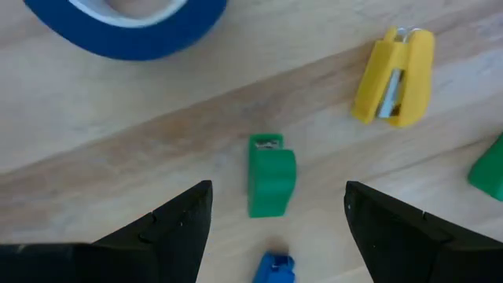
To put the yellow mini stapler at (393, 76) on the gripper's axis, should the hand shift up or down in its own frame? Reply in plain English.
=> Shift up.
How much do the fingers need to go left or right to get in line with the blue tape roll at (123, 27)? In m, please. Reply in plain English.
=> Looks like 0.048 metres left.
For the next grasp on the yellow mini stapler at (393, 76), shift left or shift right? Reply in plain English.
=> Right, as far as I can tell.
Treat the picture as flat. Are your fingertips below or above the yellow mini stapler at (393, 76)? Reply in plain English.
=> In the picture, the fingertips are below the yellow mini stapler at (393, 76).
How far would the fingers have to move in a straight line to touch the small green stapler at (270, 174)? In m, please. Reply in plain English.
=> 0.008 metres in a straight line.
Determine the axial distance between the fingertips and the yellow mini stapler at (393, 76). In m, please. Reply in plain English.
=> Roughly 0.016 metres.
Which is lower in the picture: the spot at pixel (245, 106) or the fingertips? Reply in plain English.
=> The fingertips are lower in the picture.
